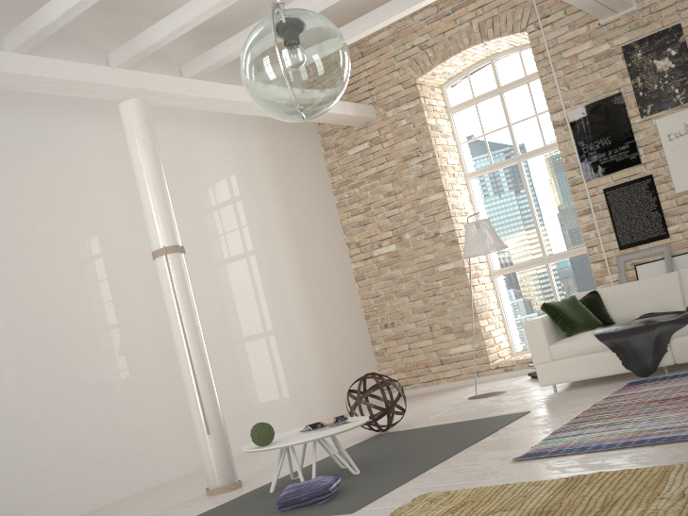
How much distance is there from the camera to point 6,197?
7.03m

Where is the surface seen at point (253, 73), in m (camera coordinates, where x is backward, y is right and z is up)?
(-3.69, -0.40, 0.81)

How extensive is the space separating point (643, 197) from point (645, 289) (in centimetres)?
156

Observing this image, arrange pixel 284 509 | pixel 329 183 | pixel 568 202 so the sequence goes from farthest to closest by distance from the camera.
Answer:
pixel 329 183 → pixel 568 202 → pixel 284 509

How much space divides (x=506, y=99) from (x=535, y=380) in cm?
360

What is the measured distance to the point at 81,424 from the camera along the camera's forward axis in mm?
7059

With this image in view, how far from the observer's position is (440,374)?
34.4 feet

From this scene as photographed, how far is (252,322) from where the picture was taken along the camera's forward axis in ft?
30.3

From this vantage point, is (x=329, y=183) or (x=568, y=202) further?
(x=329, y=183)

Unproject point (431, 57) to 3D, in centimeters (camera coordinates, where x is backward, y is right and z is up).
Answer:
(-1030, 104, 240)

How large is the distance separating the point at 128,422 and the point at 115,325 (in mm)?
896

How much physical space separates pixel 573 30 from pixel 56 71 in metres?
5.56

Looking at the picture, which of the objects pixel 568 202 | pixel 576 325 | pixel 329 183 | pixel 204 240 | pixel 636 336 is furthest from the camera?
pixel 329 183

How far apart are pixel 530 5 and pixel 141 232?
16.3ft

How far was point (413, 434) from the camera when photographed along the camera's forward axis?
22.7 feet

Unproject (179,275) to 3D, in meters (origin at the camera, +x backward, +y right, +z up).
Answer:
(-6.36, -1.26, -0.14)

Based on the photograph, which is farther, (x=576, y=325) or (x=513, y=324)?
(x=513, y=324)

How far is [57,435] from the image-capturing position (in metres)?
6.83

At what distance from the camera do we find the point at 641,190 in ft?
29.7

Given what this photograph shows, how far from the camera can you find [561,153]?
375 inches

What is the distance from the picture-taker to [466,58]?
1038 cm

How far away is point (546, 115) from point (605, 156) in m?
1.27

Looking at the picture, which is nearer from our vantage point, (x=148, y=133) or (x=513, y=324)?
(x=148, y=133)
